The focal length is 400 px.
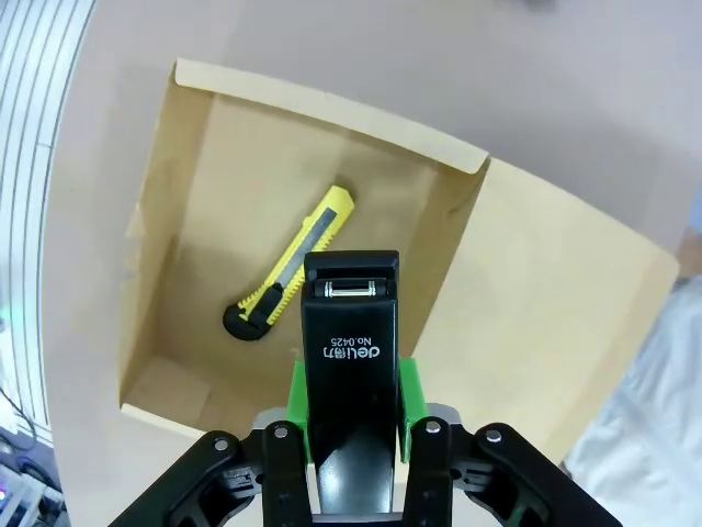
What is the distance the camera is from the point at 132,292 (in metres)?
0.23

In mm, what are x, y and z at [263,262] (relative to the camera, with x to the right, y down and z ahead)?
(-68, -8, 305)

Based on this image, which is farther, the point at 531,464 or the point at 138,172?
the point at 138,172

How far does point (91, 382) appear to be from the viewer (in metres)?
0.34

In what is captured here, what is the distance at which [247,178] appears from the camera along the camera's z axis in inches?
11.15

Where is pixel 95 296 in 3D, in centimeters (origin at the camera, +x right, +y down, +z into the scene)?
(-23.0, 2.2, 30.7)

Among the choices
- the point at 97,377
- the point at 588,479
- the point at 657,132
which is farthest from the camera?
the point at 588,479

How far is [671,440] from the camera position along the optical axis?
11.89 inches

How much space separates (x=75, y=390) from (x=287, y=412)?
1.194 feet

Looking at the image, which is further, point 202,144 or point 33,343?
point 33,343

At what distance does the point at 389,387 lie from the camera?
0.359ft

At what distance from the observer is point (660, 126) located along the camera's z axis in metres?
0.28

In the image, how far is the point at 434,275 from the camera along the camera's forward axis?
24.2cm

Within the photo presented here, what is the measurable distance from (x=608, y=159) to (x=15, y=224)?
69.8 centimetres

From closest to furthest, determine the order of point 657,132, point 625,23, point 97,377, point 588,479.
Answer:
1. point 625,23
2. point 657,132
3. point 97,377
4. point 588,479

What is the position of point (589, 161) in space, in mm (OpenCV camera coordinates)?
(203, -94, 289)

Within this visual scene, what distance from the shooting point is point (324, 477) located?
0.11 m

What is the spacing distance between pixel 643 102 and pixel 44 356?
0.64m

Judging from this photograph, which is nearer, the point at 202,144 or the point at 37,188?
the point at 202,144

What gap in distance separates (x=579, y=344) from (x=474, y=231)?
133mm

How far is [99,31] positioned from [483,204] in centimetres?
32.1

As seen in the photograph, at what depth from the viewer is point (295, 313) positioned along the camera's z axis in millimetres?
319

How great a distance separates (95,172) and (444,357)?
0.30 metres
